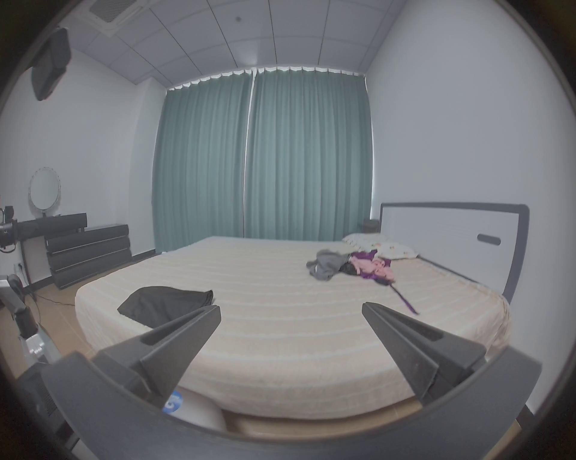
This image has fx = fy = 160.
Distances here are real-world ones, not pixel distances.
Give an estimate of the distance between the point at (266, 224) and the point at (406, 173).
Approximately 1.687m
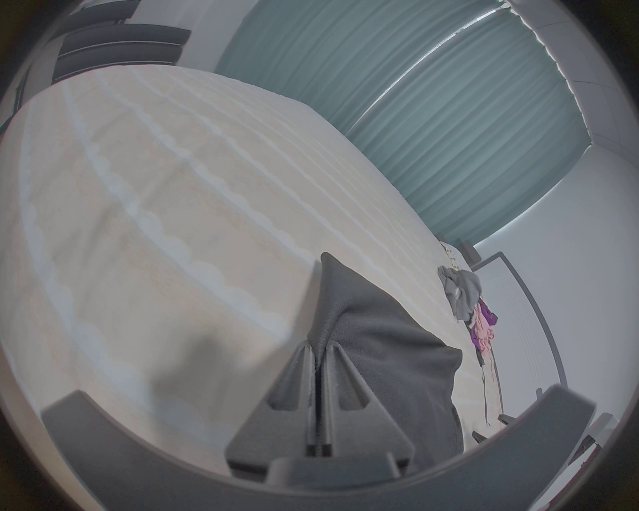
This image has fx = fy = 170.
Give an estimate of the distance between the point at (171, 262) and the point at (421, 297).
Approximately 0.391m
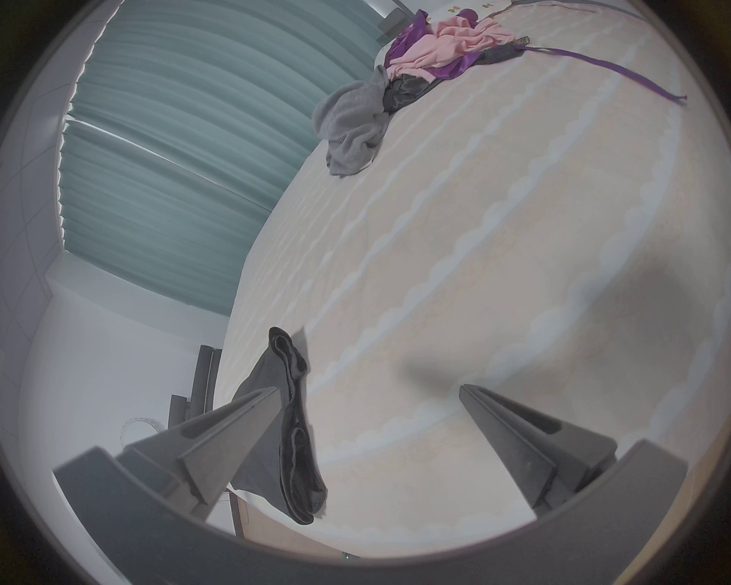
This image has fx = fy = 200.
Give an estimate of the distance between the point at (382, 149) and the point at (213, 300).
Approximately 2.642m
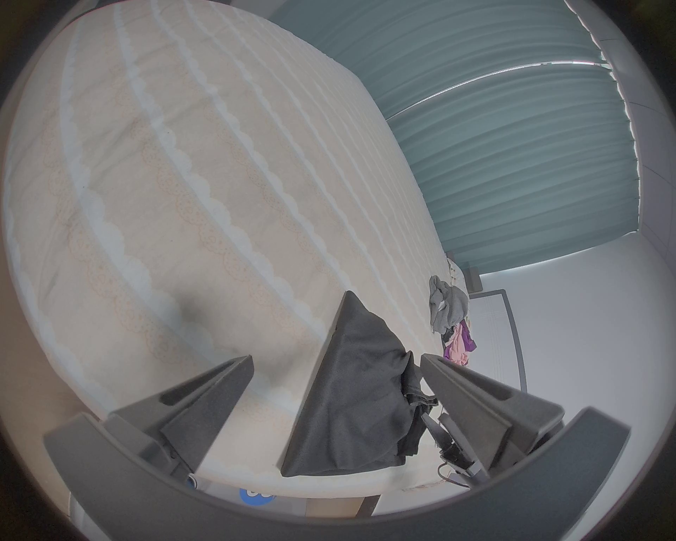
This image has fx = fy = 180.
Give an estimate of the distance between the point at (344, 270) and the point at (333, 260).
Approximately 0.024m
